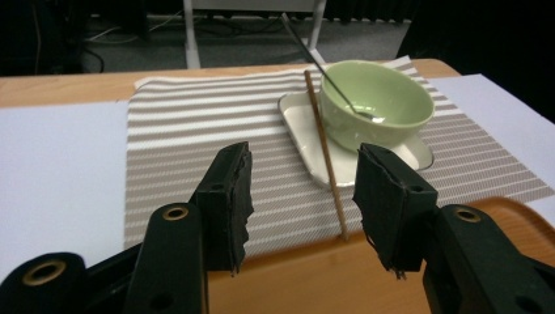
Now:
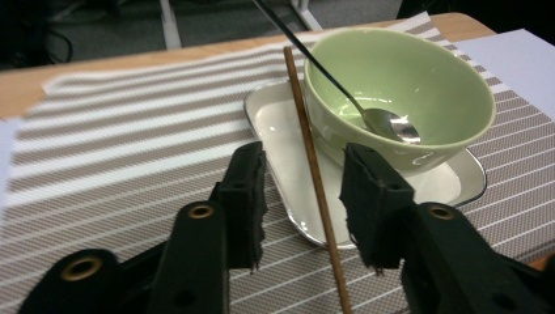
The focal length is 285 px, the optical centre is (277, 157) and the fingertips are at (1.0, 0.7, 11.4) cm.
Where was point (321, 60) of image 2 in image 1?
[331, 78]
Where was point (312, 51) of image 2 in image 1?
[325, 72]
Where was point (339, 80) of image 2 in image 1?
[343, 92]
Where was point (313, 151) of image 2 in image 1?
[324, 136]
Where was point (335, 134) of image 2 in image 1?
[342, 123]
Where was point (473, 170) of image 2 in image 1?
[425, 152]
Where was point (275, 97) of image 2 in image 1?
[298, 102]
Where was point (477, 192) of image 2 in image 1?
[426, 165]
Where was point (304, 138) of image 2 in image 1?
[318, 128]
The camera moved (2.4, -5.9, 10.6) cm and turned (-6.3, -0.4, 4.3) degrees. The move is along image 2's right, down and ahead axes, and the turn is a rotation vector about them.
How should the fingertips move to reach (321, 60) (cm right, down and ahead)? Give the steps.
Match in image 1: (331, 78)
Lens distortion: small
With the camera's turn undone = (331, 78) rotated by (6.3, 0.4, -4.3) degrees = (328, 39)
Shift in y = 39 - 60 = -21 px
Pixels from centre = 39 - 157 = -118 px
Depth = (focal length × move down - pixels from centre × move ahead) / shift = (285 × (-5.9) - (-118) × 10.6) / (-21) = (-1681.5 - (-1250.8)) / (-21) = -430.7 / (-21) = 20.5 cm
Right of the camera = (x - centre x) × depth / focal length = (321 - 277) × 20.5 / 285 = 3.2 cm
Down from the camera = (y - centre y) × depth / focal length = (60 - 157) × 20.5 / 285 = -7.0 cm
From the fingertips = (right, down, depth) - fingertips = (3.2, -7.0, 20.5) - (1.0, 0.7, 11.4) = (2.2, -7.7, 9.1) cm
Between the fingers? no
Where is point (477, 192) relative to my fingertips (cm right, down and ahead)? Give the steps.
Match in image 1: (426, 165)
Lens distortion: small
With the camera's turn undone = (426, 165) rotated by (6.3, 0.4, -4.3) degrees = (428, 122)
Shift in y = 122 - 192 = -70 px
Pixels from centre = 122 - 157 = -35 px
Depth = (focal length × move down - pixels from centre × move ahead) / shift = (285 × (-5.9) - (-35) × 10.6) / (-70) = (-1681.5 - (-371)) / (-70) = -1310.5 / (-70) = 18.7 cm
Right of the camera = (x - centre x) × depth / focal length = (477 - 277) × 18.7 / 285 = 13.1 cm
Down from the camera = (y - centre y) × depth / focal length = (192 - 157) × 18.7 / 285 = 2.3 cm
From the fingertips = (right, down, depth) - fingertips = (13.1, 2.3, 18.7) - (1.0, 0.7, 11.4) = (12.1, 1.6, 7.3) cm
Between the fingers? no
